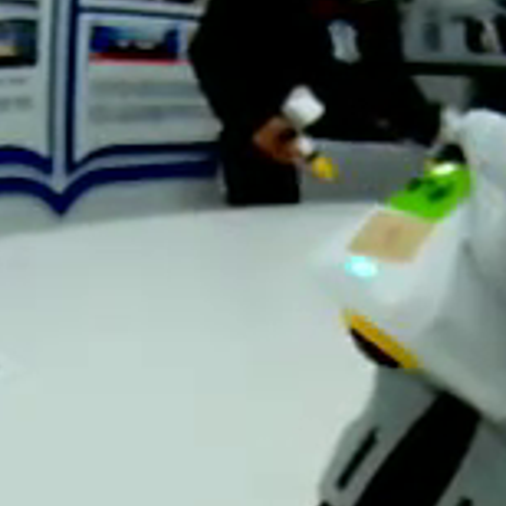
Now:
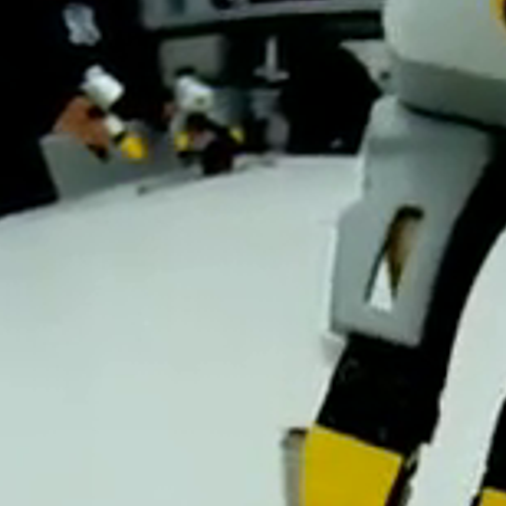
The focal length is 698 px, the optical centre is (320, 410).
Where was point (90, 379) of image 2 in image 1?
[324, 356]
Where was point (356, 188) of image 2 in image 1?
out of view
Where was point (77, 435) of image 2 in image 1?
[308, 397]
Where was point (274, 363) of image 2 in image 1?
hidden
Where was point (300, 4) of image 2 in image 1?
out of view
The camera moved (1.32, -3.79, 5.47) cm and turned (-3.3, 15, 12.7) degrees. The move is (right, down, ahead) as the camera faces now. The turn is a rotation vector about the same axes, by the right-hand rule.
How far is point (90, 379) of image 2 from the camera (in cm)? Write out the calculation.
In image 1: (324, 356)
Lens distortion: too large to triangulate
Depth: about 50.9 cm
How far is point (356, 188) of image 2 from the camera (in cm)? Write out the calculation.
In image 1: out of view, so can't triangulate
Depth: about 126.1 cm
